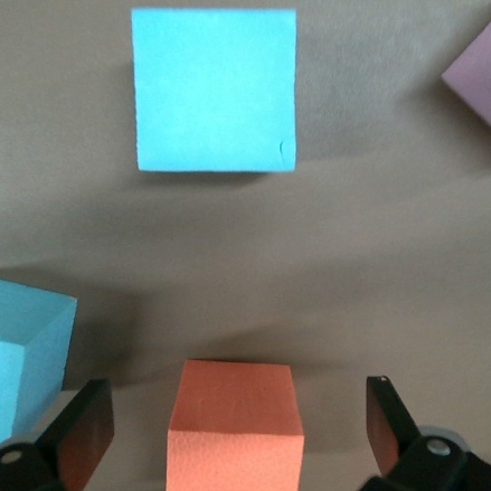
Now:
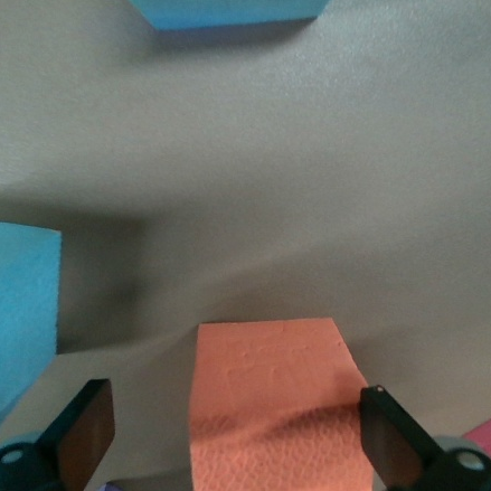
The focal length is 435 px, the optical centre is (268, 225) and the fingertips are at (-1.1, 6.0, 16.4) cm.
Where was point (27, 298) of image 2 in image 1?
[49, 351]
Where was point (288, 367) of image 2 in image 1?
[246, 402]
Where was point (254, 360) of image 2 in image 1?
[222, 394]
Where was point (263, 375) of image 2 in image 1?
[227, 406]
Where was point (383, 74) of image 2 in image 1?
[328, 206]
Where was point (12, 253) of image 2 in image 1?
[44, 320]
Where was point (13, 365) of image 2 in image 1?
[35, 401]
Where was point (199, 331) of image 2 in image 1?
[184, 366]
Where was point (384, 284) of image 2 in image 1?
[327, 349]
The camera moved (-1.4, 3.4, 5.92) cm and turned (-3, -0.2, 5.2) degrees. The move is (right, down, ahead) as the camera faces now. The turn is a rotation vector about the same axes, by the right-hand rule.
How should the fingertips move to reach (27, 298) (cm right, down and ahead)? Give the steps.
Match in image 1: (49, 351)
Lens distortion: small
Without the rotation = (49, 351) rotated by (3, 0.2, -5.2) degrees = (65, 345)
Shift in y = 345 − 298 = 47 px
Pixels from centre = 345 − 225 = 120 px
Depth = (focal length × move down − pixels from centre × move ahead) ÷ shift = (435 × 3.4 − 120 × 5.92) ÷ 47 = (1479 − 710.4) ÷ 47 = 768.6 ÷ 47 = 16.4 cm
Right of the camera = (x − centre x) × depth ÷ focal length = (27 − 268) × 16.4 ÷ 435 = -9.1 cm
Down from the camera = (y − centre y) × depth ÷ focal length = (298 − 225) × 16.4 ÷ 435 = 2.8 cm
From the fingertips = (right, down, depth) − fingertips = (-9.1, 2.8, 16.4) − (-1.1, 6.0, 16.4) = (-8.0, -3.2, 0.0) cm
Between the fingers? no
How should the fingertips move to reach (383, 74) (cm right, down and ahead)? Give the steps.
Match in image 1: (328, 206)
Lens distortion: small
Without the rotation = (328, 206) rotated by (3, 0.2, -5.2) degrees = (327, 178)
Shift in y = 178 − 74 = 104 px
Pixels from centre = 178 − 225 = -47 px
Depth = (focal length × move down − pixels from centre × move ahead) ÷ shift = (435 × 3.4 − (-47) × 5.92) ÷ 104 = (1479 − (-278.24)) ÷ 104 = 1757.24 ÷ 104 = 16.9 cm
Right of the camera = (x − centre x) × depth ÷ focal length = (383 − 268) × 16.9 ÷ 435 = 4.5 cm
Down from the camera = (y − centre y) × depth ÷ focal length = (74 − 225) × 16.9 ÷ 435 = -5.9 cm
From the fingertips = (right, down, depth) − fingertips = (4.5, -5.9, 16.9) − (-1.1, 6.0, 16.4) = (5.6, -11.9, 0.5) cm
Between the fingers? no
